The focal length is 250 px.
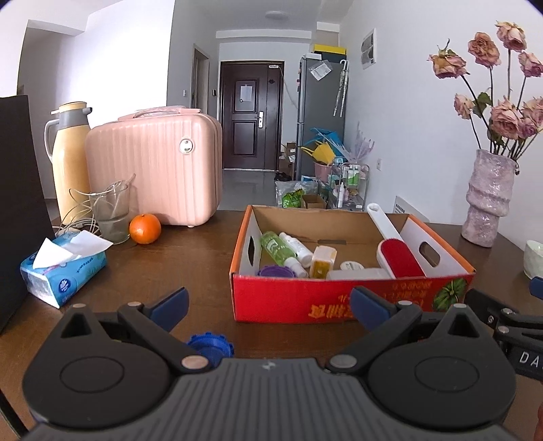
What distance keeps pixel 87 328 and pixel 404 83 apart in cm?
177.2

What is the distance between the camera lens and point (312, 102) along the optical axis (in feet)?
8.89

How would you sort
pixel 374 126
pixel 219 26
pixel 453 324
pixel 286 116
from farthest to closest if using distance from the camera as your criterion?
1. pixel 286 116
2. pixel 219 26
3. pixel 374 126
4. pixel 453 324

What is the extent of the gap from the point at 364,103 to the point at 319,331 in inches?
91.72

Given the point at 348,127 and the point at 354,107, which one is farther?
the point at 348,127

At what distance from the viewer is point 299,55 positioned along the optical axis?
3.80 meters

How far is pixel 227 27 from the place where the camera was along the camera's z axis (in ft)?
10.96

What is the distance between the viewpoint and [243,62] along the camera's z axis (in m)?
3.93

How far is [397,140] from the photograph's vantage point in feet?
4.81

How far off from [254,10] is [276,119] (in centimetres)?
209.2

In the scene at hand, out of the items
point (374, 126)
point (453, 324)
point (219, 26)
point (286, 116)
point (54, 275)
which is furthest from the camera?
point (286, 116)

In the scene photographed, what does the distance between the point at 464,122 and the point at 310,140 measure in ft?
6.97

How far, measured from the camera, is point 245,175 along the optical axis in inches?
176.45

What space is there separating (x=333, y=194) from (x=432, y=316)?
2.20 m

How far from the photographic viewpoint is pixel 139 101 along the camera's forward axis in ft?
7.50

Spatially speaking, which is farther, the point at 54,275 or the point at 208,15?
the point at 208,15

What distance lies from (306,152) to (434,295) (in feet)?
9.26

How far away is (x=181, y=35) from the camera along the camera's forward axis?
7.351 ft

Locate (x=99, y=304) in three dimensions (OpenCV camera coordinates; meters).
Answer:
(-0.238, 0.109, 0.284)

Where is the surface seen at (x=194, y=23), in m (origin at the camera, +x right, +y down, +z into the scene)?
(-1.023, -2.744, 2.504)

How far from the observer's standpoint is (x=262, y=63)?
393.3 cm

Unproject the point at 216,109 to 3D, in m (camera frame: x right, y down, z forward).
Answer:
(-0.981, -2.130, 4.210)

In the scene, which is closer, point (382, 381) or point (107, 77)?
point (382, 381)
